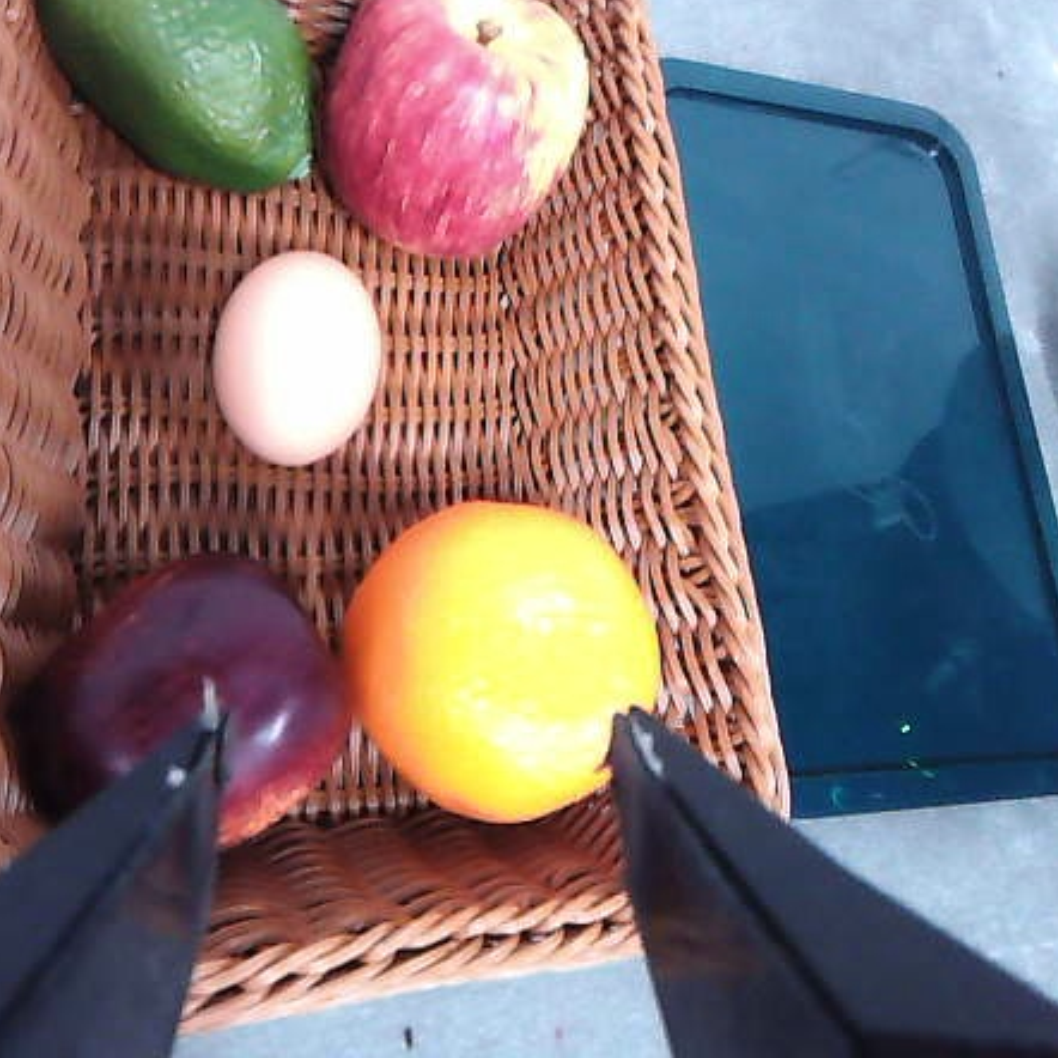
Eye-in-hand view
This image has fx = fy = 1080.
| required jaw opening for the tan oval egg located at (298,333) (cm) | 4 |
